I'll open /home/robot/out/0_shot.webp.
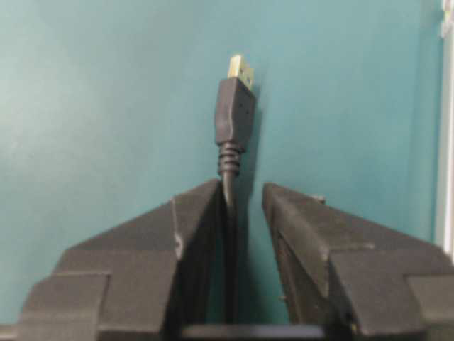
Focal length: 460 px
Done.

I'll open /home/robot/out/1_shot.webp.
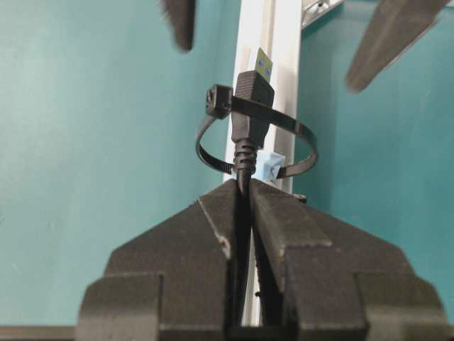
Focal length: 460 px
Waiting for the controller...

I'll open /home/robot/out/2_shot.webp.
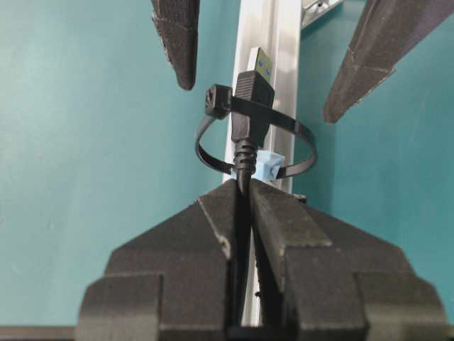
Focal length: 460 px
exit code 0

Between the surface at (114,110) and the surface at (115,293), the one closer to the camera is the surface at (115,293).
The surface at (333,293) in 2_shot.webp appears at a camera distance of seventy-two millimetres.
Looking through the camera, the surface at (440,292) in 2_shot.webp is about two hundred four millimetres away.
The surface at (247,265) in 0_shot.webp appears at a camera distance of one hundred fifty-six millimetres.
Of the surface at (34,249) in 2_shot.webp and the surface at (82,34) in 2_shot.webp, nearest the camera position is the surface at (34,249) in 2_shot.webp.
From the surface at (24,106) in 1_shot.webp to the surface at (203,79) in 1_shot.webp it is ninety millimetres.
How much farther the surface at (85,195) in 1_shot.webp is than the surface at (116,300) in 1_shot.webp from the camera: one hundred forty-four millimetres.
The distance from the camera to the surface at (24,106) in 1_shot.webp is two hundred twenty-eight millimetres.
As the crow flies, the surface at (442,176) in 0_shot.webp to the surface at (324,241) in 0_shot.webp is eighty millimetres.
